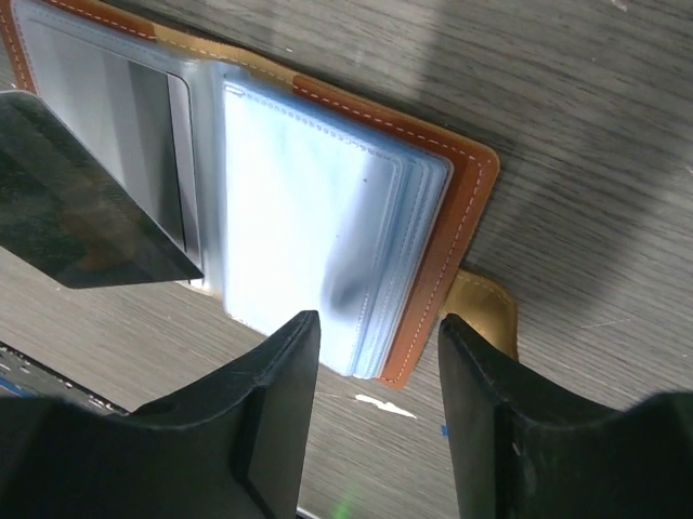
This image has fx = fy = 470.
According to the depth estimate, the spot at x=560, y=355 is 15 centimetres from the camera.
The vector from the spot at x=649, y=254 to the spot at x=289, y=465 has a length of 10 centimetres.
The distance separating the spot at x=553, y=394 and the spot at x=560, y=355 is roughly 8 centimetres.
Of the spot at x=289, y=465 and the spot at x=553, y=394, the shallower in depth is the spot at x=553, y=394.
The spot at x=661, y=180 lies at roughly 10 centimetres from the camera.
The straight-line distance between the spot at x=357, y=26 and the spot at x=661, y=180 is 8 centimetres.
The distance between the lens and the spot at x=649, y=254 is 11 centimetres.
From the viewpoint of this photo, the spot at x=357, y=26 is 11 centimetres away.
